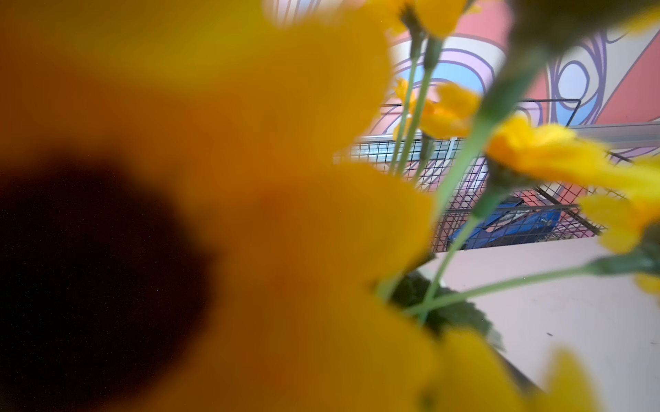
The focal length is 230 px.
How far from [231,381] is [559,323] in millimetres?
207

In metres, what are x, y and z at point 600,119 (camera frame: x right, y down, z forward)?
(0.435, -0.125, 0.371)

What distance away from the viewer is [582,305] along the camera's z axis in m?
0.163

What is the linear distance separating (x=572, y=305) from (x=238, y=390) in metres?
0.226

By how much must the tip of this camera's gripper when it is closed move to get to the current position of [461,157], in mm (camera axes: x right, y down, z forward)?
(33, -61, -37)

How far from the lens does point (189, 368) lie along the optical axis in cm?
4.9

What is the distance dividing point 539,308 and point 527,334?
0.087 feet

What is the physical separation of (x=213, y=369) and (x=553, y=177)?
0.317 feet

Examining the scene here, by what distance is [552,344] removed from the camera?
0.471 feet

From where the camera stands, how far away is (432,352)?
2.61 inches

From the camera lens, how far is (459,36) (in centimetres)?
32.4

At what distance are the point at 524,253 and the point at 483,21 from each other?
0.980ft

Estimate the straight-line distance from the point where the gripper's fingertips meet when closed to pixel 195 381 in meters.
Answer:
0.057

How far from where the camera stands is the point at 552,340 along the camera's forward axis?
0.477 ft

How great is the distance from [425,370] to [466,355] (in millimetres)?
19

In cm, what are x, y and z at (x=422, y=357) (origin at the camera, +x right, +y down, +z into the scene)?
(2.4, 3.9, 6.2)

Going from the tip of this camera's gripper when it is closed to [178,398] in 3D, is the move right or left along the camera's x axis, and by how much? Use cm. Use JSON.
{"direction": "left", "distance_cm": 3.2}

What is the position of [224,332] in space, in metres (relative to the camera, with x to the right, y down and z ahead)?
(-0.023, 0.027, 0.051)

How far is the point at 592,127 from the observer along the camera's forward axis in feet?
1.217

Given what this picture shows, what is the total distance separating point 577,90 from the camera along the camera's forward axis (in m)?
0.349

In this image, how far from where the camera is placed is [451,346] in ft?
0.244
